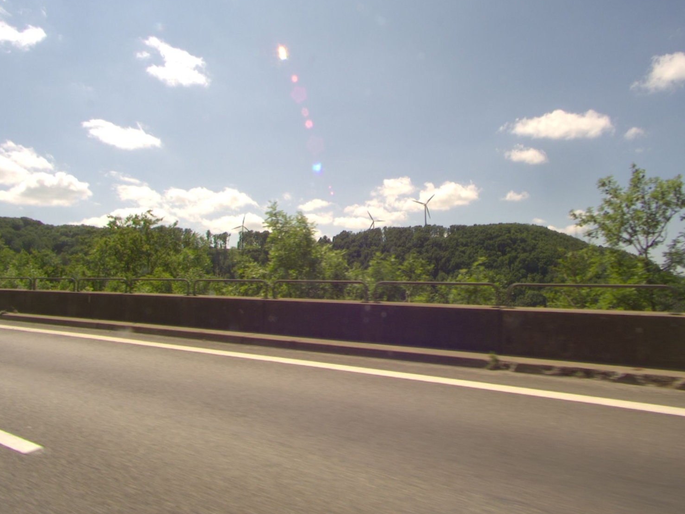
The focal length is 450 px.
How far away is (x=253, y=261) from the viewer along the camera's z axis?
22.9m

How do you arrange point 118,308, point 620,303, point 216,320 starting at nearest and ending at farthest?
1. point 216,320
2. point 118,308
3. point 620,303

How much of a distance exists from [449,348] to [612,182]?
49.8 feet

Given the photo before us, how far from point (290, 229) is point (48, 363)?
9015 mm

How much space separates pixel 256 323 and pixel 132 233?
21353 millimetres

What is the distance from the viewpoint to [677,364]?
608 centimetres

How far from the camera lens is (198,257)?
22.7 m

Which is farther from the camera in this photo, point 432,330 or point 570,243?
point 570,243

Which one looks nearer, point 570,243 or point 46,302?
point 46,302

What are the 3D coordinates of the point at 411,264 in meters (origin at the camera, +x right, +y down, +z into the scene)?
(3.41, 0.37, 22.51)

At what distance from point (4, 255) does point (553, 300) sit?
3080 centimetres

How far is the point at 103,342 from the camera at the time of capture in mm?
9647

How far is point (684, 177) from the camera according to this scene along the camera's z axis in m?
17.5

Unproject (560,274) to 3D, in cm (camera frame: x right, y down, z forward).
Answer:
(805, 62, 1660)

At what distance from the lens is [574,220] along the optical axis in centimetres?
1827

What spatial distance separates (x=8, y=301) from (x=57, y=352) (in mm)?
9336

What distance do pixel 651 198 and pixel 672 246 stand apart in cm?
241

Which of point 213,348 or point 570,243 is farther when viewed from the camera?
point 570,243

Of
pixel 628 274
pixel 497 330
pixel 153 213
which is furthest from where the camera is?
pixel 153 213

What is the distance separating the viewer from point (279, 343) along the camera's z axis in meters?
8.79

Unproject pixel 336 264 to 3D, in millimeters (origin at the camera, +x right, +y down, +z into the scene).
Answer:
(-210, 232, 14215)

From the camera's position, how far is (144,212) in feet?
97.5

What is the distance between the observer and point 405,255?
22.1m
